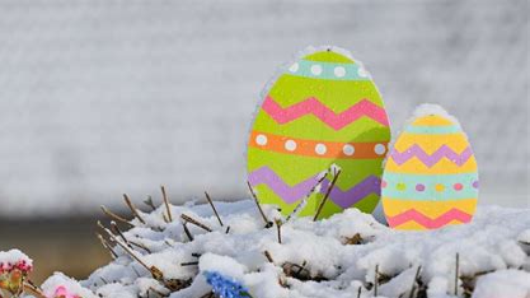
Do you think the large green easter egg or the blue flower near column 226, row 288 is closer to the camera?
The blue flower, I think.

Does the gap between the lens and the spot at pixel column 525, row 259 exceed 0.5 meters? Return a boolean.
true

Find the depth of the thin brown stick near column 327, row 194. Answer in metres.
Somewhere near 1.3 meters.

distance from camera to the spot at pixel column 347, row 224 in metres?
Roughly 1.2 meters from the viewpoint.

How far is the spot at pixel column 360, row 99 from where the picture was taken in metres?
Somewhere near 1.4 meters.

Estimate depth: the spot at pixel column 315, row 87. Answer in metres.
Looks like 1.4 meters.

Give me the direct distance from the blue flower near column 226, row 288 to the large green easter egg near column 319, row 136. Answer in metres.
Roughly 0.2 meters in a straight line.

